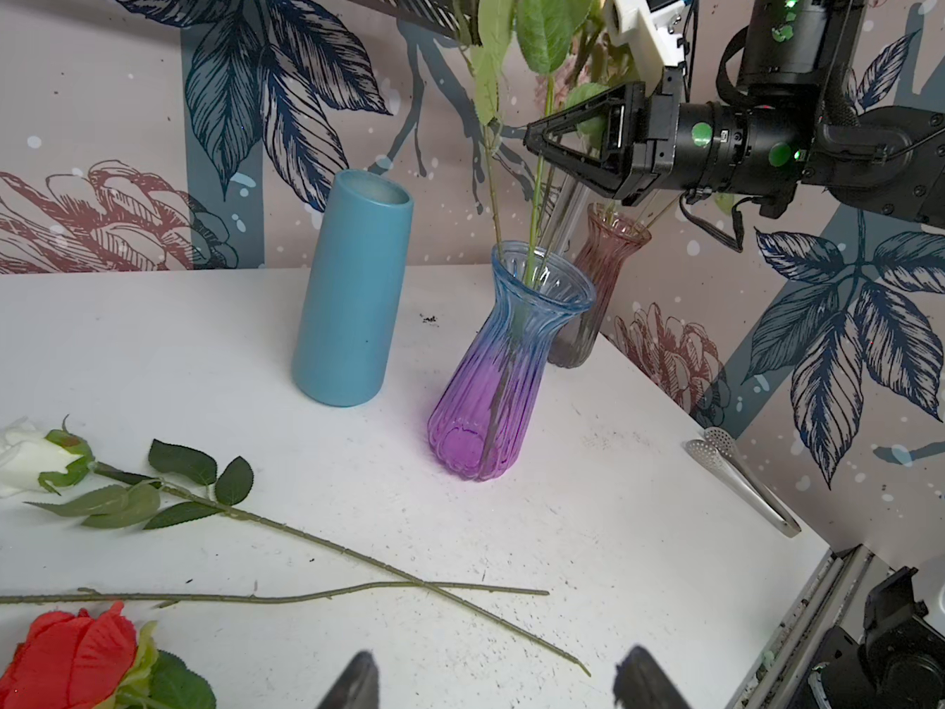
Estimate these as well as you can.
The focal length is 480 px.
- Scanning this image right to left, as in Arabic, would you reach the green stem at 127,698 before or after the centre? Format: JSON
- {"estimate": "after"}
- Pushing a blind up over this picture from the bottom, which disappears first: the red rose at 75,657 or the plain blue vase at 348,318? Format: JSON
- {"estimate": "the red rose"}
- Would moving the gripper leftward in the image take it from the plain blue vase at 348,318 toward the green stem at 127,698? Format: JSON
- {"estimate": "yes"}
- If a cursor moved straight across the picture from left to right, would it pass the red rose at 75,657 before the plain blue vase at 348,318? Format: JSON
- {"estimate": "yes"}
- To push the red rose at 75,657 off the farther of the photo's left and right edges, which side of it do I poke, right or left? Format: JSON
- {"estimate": "left"}
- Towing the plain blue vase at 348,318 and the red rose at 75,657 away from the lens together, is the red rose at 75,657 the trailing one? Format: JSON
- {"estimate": "yes"}
